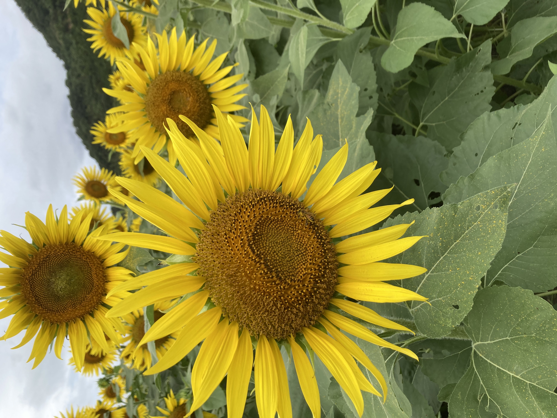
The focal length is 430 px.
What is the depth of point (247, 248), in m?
0.41
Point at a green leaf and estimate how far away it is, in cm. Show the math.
Pixel: (453, 256)
Opposite edges: (419, 330), (492, 189)
Span in the image = sqrt((492 - 419)^2 + (330 - 189)^2) = 159 px
Physical span: about 13.2 cm
Depth = focal length * physical span / span in the image = 430 * 13.2 / 159 = 35.7 cm
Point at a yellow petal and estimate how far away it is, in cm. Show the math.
Pixel: (157, 293)
Opposite edges: (107, 314), (203, 278)
Span in the image = sqrt((203 - 107)^2 + (314 - 278)^2) = 103 px
Physical span: about 8.5 cm
Depth = focal length * physical span / span in the image = 430 * 8.5 / 103 = 35.5 cm
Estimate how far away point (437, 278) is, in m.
0.37
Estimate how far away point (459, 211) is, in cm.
35.5
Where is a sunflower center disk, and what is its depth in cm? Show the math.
Pixel: (268, 263)
Opposite edges: (227, 199), (308, 326)
Span in the image = sqrt((308 - 227)^2 + (326 - 199)^2) = 151 px
Physical span: about 14.3 cm
Depth = focal length * physical span / span in the image = 430 * 14.3 / 151 = 40.7 cm
